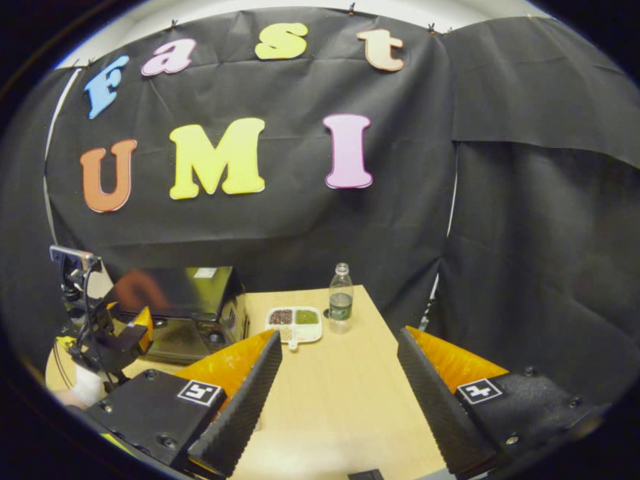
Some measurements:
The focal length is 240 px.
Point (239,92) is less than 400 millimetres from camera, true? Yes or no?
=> no
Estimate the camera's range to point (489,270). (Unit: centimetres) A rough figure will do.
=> 64 centimetres
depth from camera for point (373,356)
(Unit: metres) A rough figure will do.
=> 0.49 metres
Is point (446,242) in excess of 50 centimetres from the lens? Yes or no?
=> yes
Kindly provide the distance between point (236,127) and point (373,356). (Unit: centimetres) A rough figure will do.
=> 89 centimetres
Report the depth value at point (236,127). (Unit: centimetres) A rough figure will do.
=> 71 centimetres
